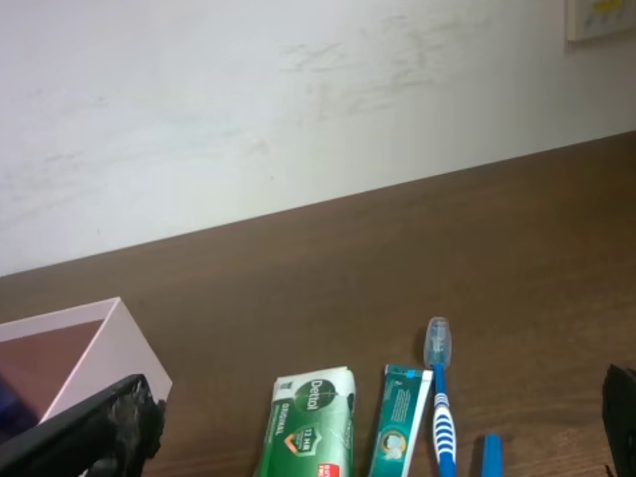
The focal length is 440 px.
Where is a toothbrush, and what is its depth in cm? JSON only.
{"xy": [437, 342], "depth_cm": 31.1}
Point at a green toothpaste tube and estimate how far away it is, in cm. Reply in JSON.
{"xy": [405, 389], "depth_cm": 29.1}
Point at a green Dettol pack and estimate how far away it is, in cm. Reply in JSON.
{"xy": [306, 454], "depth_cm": 24.2}
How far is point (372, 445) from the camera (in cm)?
27.3
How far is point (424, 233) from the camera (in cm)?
49.2
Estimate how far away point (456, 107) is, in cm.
58.7
